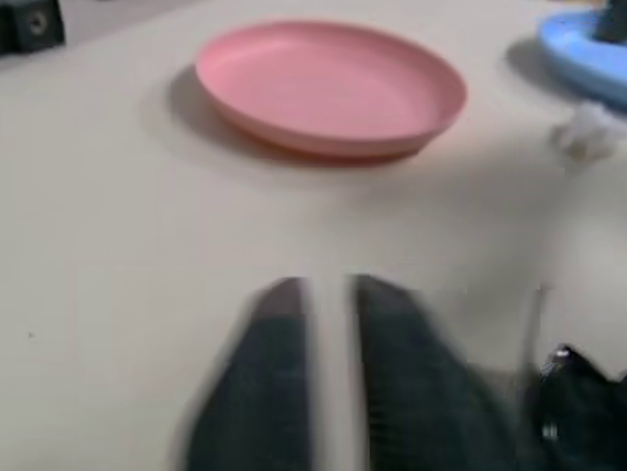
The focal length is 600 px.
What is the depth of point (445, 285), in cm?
28.2
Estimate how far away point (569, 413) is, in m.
0.209
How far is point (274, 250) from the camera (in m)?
0.294
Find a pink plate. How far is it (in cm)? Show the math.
Position in the image: (331, 89)
Edges: (197, 72), (463, 106)
Span in the image = √((463 - 197)² + (106 - 72)²) = 268 px
True span ≈ 17.9 cm
Depth = focal length · true span / span in the image = 600 · 17.9 / 268 = 40.1 cm
